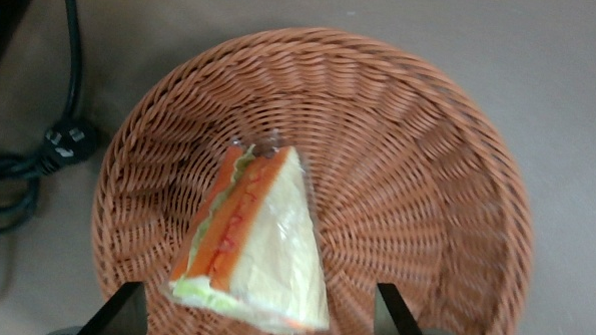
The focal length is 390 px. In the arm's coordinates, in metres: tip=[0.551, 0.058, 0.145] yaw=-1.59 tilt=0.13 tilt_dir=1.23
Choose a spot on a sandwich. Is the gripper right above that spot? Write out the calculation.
Sandwich: at (247, 267)
Where the gripper would land: (283, 242)
Error right in the image ≈ -0.012 m
Error up in the image ≈ -0.001 m
Image right, in the arm's axes = (cos(yaw), sin(yaw)) = (cos(-1.59), sin(-1.59)) = (-0.019, -1.000)
Image up, in the arm's axes = (-sin(yaw), cos(yaw)) = (1.000, -0.019)
Move = error right * image right + error up * image up = -0.012 * (-0.019, -1.000) + (-0.001) * (1.000, -0.019) = (-0.001, 0.012) m
Target = tip + move = (0.551, 0.058) + (-0.001, 0.012) = (0.550, 0.070) m
Distance to move = sqrt((-0.001)^2 + 0.012^2) = 0.012 m
Lined up (within 0.02 m)? 0.012 < 0.02, so yes
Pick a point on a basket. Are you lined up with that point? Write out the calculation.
Basket: at (422, 204)
Where the gripper would land: (283, 242)
Error right in the image ≈ 0.093 m
Error up in the image ≈ 0.007 m
Image right, in the arm's axes = (cos(yaw), sin(yaw)) = (cos(-1.59), sin(-1.59)) = (-0.019, -1.000)
Image up, in the arm's axes = (-sin(yaw), cos(yaw)) = (1.000, -0.019)
Move = error right * image right + error up * image up = 0.093 * (-0.019, -1.000) + 0.007 * (1.000, -0.019) = (0.005, -0.093) m
Target = tip + move = (0.551, 0.058) + (0.005, -0.093) = (0.556, -0.035) m
Distance to move = sqrt(0.005^2 + (-0.093)^2) = 0.093 m
Lined up (within 0.02 m)? 0.093 >= 0.02, so no
